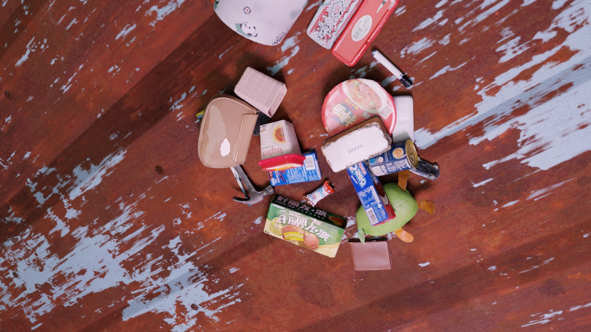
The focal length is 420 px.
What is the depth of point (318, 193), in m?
1.25
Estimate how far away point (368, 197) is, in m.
1.11
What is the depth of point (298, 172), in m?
1.24
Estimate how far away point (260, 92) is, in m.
1.09
